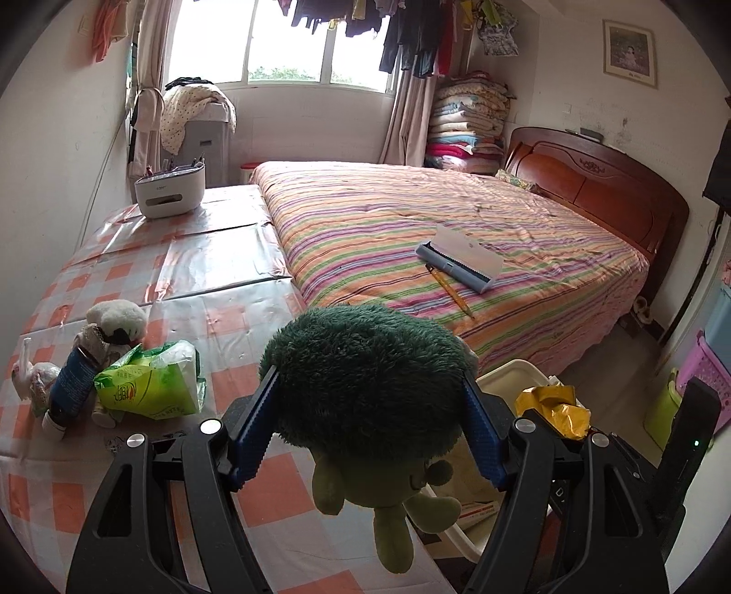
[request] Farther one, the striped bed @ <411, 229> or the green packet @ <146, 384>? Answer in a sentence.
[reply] That would be the striped bed.
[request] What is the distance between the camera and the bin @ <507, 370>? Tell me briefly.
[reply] 0.312 m or so.
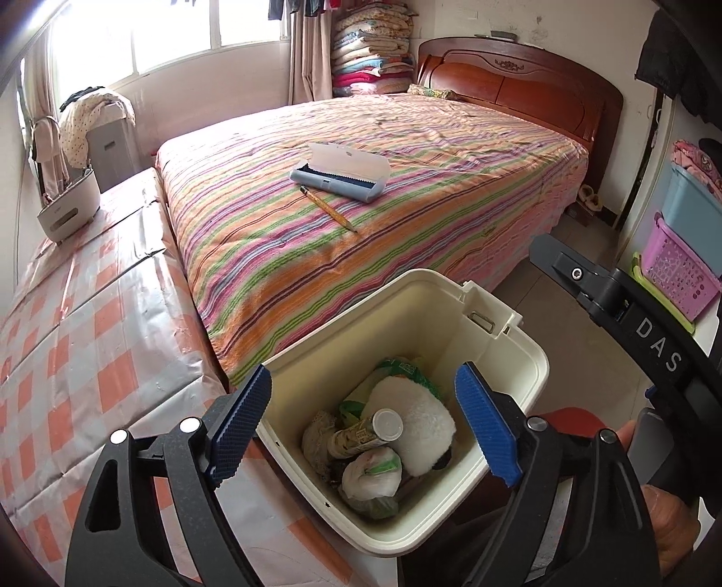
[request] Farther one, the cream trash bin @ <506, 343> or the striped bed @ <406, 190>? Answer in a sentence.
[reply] That would be the striped bed.
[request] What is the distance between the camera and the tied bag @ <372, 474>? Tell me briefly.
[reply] 0.199 m or so.
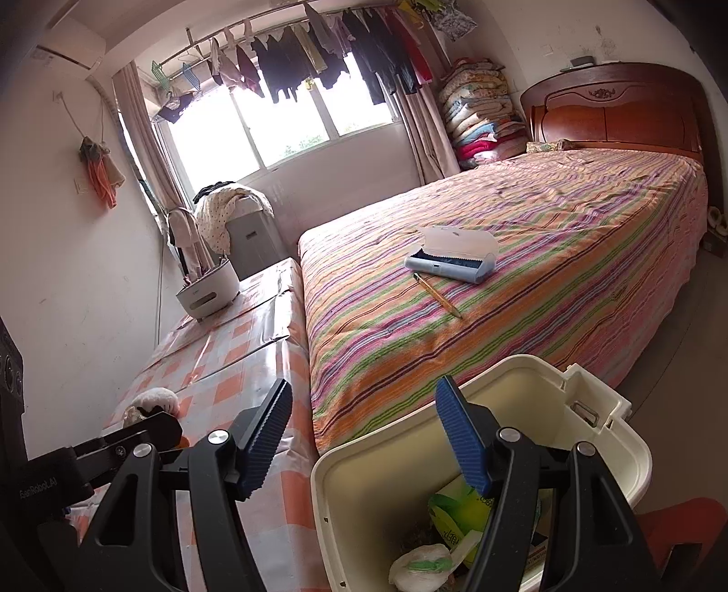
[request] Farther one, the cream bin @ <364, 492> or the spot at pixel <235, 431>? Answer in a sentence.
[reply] That would be the cream bin @ <364, 492>.
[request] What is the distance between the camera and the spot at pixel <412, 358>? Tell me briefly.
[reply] 0.293 m or so.
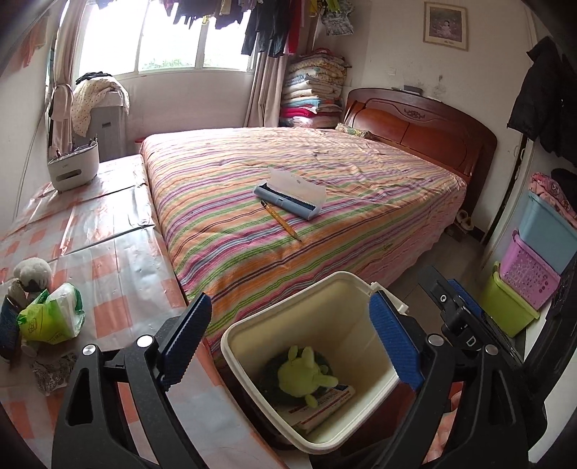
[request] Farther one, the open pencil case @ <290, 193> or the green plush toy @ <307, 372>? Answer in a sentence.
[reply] That would be the open pencil case.
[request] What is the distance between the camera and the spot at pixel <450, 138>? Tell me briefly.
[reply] 1.424 m or so.
